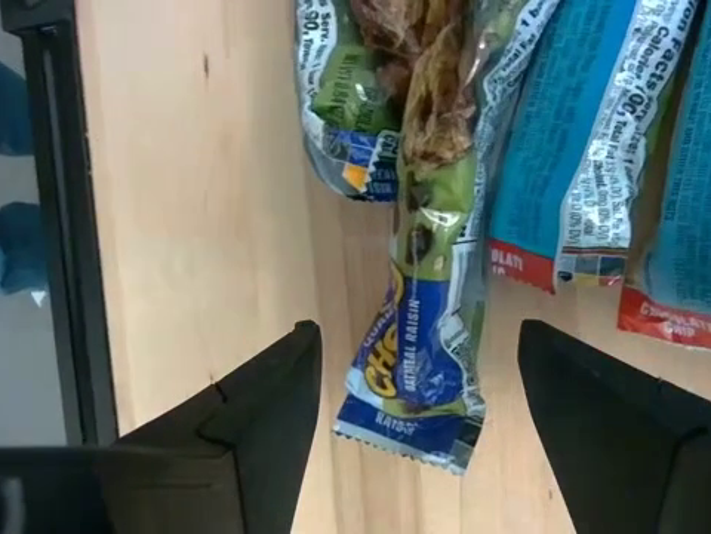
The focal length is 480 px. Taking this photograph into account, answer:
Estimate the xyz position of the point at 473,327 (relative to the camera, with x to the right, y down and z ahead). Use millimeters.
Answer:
(27, 13, 107)

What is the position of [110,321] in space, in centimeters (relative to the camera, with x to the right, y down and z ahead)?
(-7.5, 1.7, 15.3)

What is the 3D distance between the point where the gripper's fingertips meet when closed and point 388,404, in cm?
1.7

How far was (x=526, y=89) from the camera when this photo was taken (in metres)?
0.094

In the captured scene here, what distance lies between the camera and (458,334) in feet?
0.331

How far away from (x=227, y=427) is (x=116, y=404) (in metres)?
0.111

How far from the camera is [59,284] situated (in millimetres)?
157

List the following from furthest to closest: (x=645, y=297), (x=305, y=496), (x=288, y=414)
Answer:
(x=305, y=496) > (x=645, y=297) > (x=288, y=414)

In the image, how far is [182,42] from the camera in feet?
0.459

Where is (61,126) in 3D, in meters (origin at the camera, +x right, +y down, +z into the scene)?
(-0.090, -0.043, 0.153)

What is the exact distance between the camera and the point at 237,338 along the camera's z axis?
0.142 meters

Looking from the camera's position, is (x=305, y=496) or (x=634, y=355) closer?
(x=634, y=355)

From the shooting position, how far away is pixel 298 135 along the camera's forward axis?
0.133m

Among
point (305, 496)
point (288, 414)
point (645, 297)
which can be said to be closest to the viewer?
point (288, 414)

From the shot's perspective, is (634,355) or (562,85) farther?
(634,355)

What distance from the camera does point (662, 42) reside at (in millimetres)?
90

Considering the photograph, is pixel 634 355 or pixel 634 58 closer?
pixel 634 58

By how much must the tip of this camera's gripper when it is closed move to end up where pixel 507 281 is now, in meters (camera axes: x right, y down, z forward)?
(0.021, -0.014, 0.011)

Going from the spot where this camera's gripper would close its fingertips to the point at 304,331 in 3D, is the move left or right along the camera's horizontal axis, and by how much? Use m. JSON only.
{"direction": "left", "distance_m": 0.028}

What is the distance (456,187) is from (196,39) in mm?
93

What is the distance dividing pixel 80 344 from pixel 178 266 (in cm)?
4.4

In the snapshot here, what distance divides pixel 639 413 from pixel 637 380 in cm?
1.1

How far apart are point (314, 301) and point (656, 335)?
86 mm

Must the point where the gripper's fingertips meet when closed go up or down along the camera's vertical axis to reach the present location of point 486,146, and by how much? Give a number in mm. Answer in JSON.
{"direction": "up", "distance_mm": 42}

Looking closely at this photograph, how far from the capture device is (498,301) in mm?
121

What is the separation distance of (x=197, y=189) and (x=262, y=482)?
9.5 cm

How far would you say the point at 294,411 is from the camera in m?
0.083
